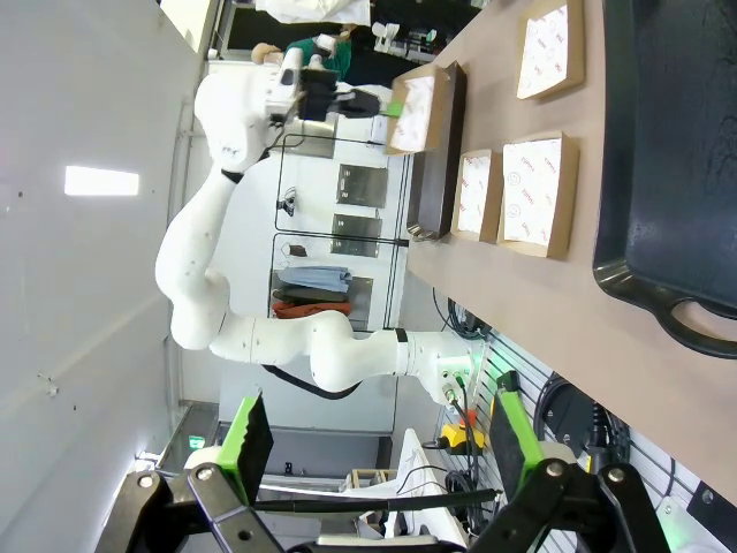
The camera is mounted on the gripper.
Prompt: Which object, the large black tray at (x=681, y=151) or the spot at (x=560, y=118), has more distance to the camera? Answer in JSON.
Response: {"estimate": "spot at (x=560, y=118)"}

Prompt: Which object, the spot at (x=82, y=139) or the spot at (x=107, y=281), has more distance to the camera? Answer in JSON.
Response: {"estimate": "spot at (x=107, y=281)"}

Prompt: Which object, the spot at (x=564, y=60) or the spot at (x=340, y=436), has more distance to the camera? Answer in JSON.
Response: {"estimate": "spot at (x=340, y=436)"}

Prompt: Which object, the spot at (x=198, y=400) or the spot at (x=144, y=22), has more distance to the camera? Answer in JSON.
Response: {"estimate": "spot at (x=198, y=400)"}

Prompt: What's the 3D distance the large black tray at (x=681, y=151) to the spot at (x=82, y=139)? Give it in cm. Answer in JSON.
Response: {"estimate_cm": 277}

